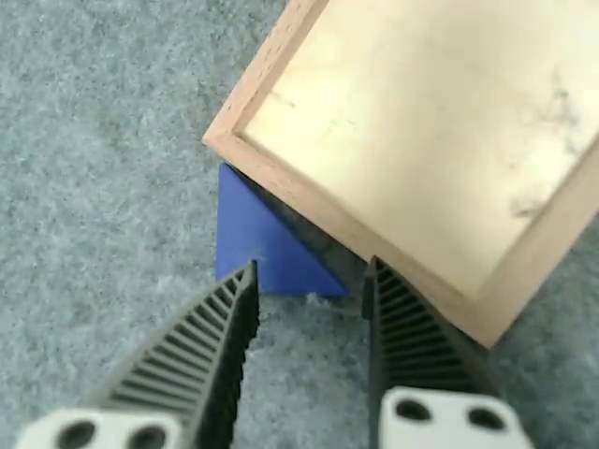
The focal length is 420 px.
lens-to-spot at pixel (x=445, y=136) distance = 137 millimeters
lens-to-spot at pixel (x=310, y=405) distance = 140 millimeters
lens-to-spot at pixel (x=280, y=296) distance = 145 millimeters
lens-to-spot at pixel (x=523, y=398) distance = 126 millimeters
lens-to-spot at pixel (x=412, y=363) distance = 86 millimeters
